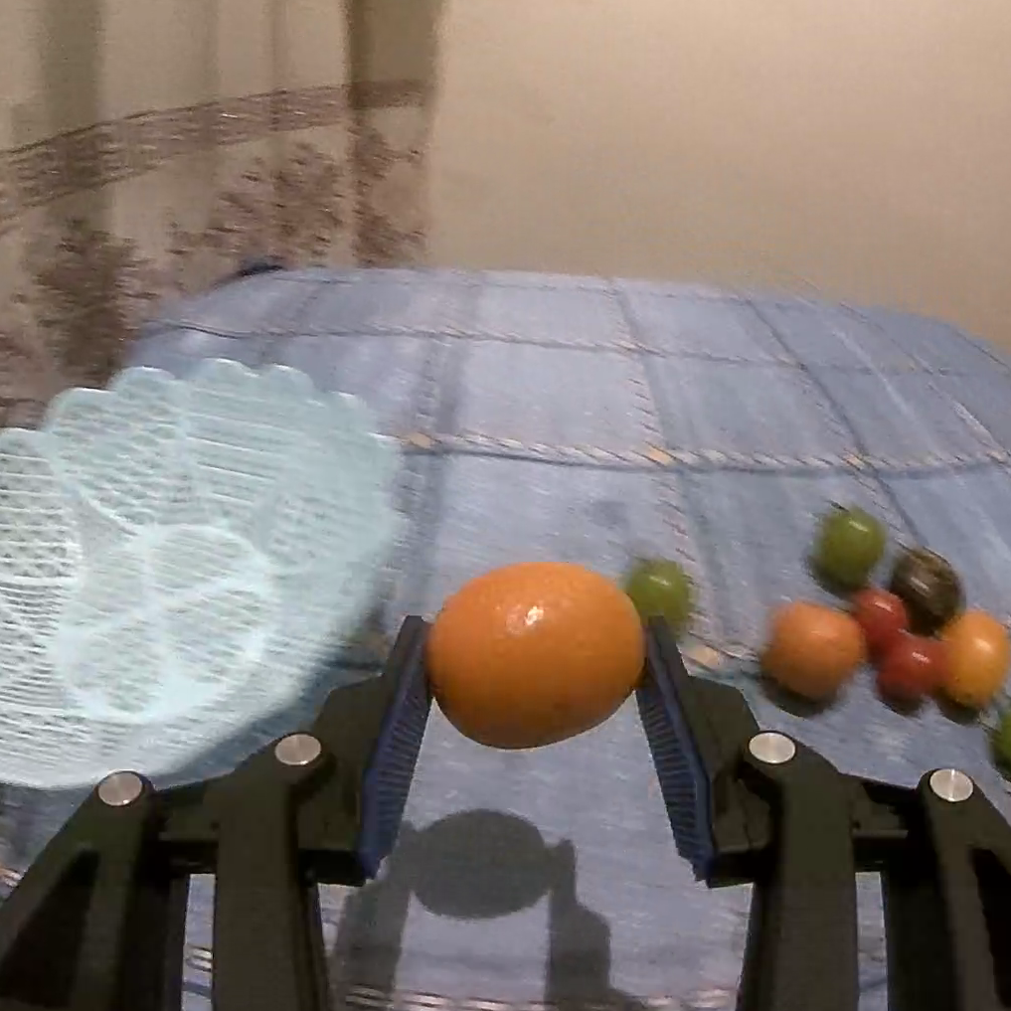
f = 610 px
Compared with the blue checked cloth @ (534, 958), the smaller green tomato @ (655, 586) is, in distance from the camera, farther.
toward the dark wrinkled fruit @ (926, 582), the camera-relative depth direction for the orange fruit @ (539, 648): farther
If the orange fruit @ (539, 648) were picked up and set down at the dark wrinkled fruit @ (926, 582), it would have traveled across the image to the right.
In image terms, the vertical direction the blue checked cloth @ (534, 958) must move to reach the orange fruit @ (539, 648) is up.
